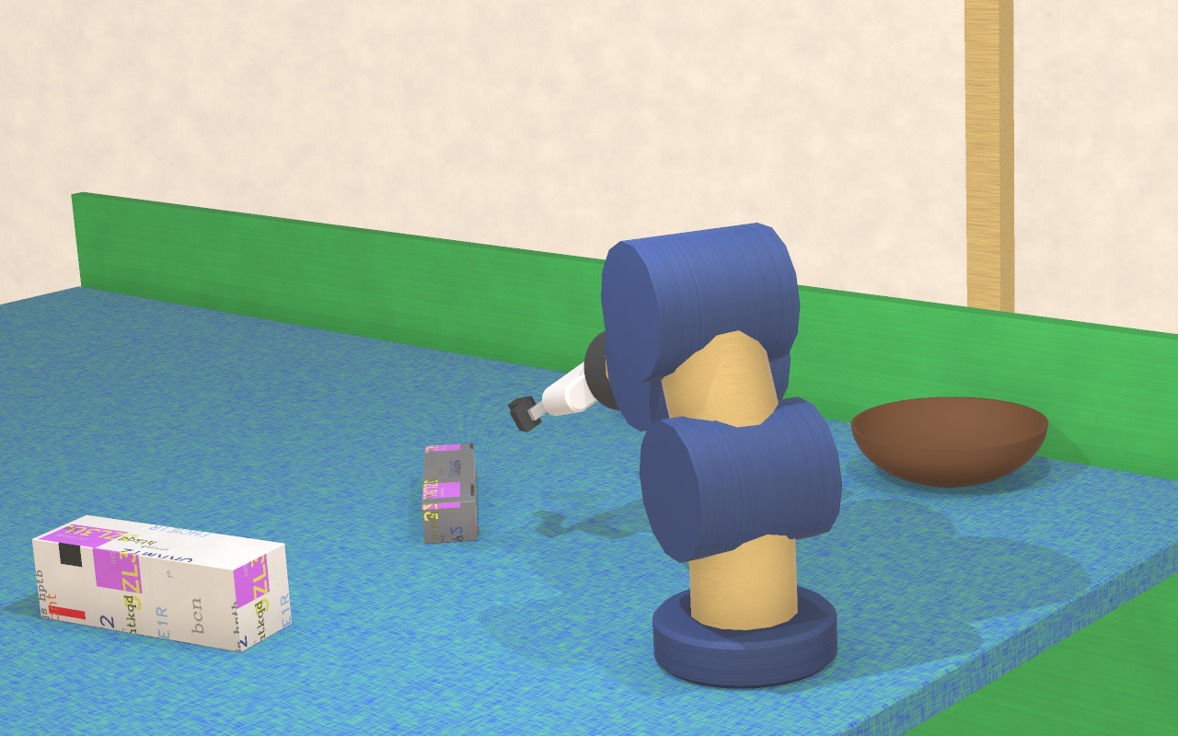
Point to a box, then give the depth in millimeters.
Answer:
(449, 494), 1934 millimeters

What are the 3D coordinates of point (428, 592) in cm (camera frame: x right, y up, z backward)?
(-13.0, -18.2, -180.4)

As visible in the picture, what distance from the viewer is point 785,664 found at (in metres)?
1.572

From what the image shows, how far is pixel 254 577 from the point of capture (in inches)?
66.96

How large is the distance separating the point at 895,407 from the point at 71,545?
784 mm

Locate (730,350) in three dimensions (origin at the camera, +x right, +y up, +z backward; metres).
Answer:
(0.100, 0.013, -1.580)

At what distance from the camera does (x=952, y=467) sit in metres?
1.948

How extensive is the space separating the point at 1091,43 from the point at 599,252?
105.4 centimetres

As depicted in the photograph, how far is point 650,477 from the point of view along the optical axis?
5.287 feet

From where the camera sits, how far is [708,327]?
1.573m

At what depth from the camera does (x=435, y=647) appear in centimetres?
168.4

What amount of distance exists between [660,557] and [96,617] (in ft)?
1.513

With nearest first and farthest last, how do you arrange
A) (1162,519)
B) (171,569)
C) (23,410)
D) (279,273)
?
(171,569), (1162,519), (23,410), (279,273)

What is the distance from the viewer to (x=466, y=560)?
6.146ft

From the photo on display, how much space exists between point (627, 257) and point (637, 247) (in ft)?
0.054

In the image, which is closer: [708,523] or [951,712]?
[708,523]

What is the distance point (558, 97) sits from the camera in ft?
14.659

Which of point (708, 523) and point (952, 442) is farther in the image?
point (952, 442)
